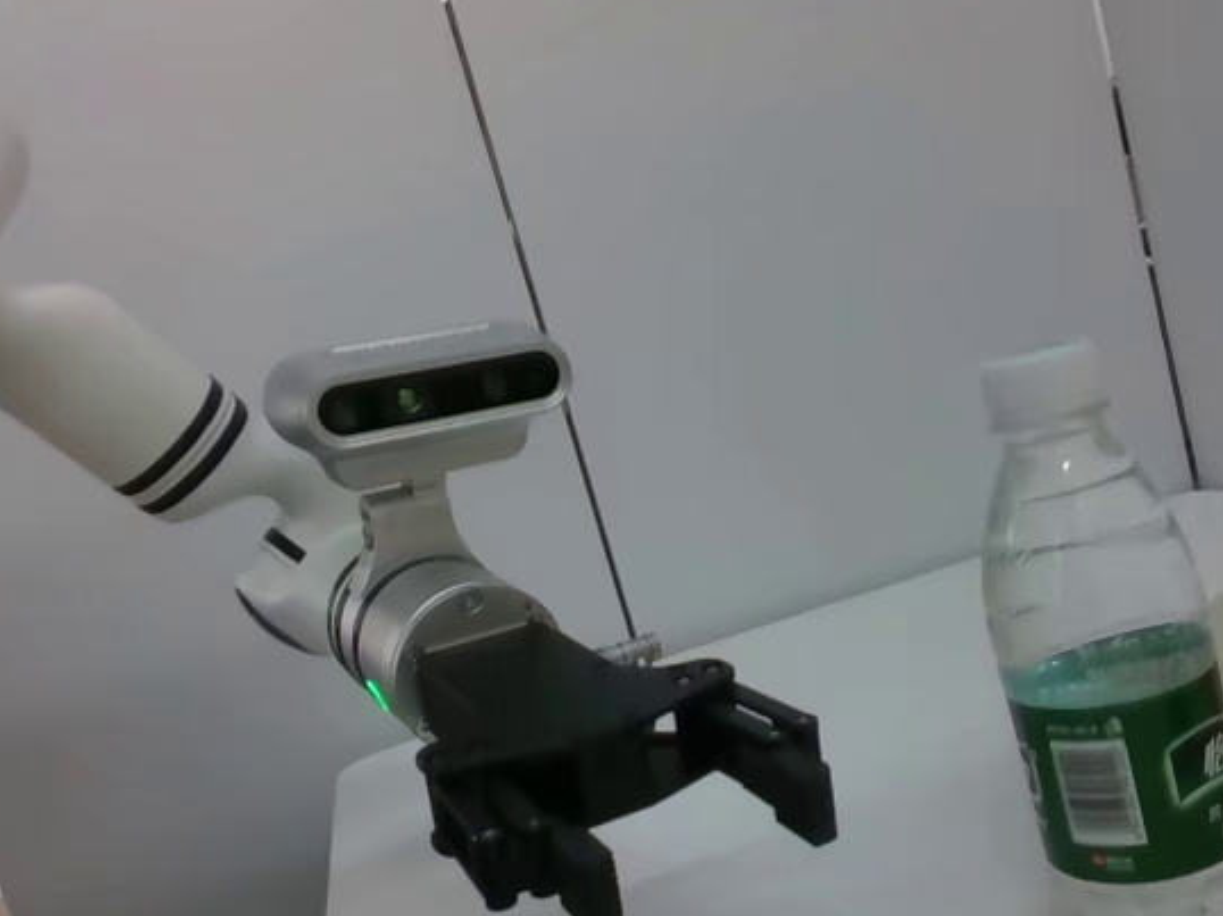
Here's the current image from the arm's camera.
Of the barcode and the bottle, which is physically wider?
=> bottle
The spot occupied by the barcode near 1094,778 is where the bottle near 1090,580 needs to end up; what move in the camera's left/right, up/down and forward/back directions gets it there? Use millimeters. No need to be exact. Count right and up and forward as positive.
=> (3, -55, 6)
